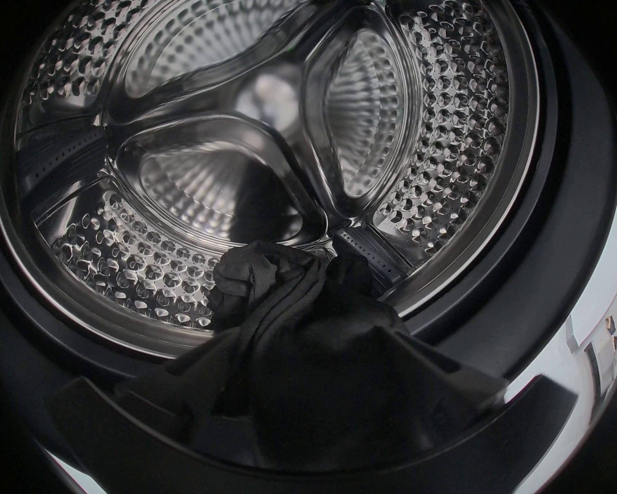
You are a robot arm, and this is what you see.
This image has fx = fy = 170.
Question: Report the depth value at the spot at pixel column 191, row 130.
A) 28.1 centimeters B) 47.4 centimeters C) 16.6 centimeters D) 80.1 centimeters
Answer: C

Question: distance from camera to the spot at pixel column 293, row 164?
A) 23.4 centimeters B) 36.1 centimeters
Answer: A

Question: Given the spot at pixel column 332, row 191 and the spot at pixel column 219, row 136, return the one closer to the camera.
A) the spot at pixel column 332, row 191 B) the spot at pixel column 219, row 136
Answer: B

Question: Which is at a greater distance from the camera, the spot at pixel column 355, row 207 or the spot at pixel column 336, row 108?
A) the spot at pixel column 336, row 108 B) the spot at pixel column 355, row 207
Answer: B

